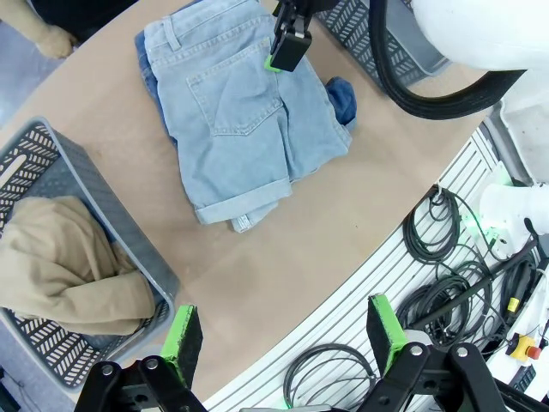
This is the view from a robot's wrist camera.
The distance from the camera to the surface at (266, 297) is 46 centimetres.
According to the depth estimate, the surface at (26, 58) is 113 centimetres from the camera.
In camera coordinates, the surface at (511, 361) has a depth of 66 centimetres.
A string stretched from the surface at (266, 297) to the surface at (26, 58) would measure 175 centimetres.
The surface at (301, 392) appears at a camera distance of 61 centimetres.
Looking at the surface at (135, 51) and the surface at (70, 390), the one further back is the surface at (135, 51).
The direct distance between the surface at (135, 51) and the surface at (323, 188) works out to 38 centimetres.
